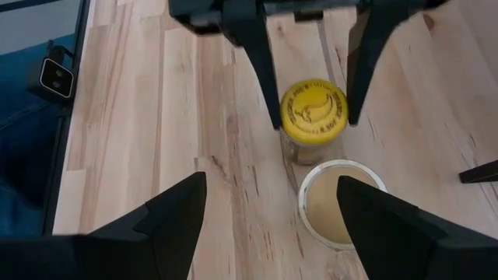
- For the next grasp on the tan-lidded jar at x=323, y=204, shift left or shift right?
- Right.
- If the hand keeps moving straight where it points, how far until the fingertips are level with the tan-lidded jar at x=323, y=204, in centimeters?
- 4.6 cm.
- wrist cam: the tan-lidded jar at x=323, y=204 above or below the jaws' center line, how far
I need it in centimeters.
- Down by 4.1 cm.
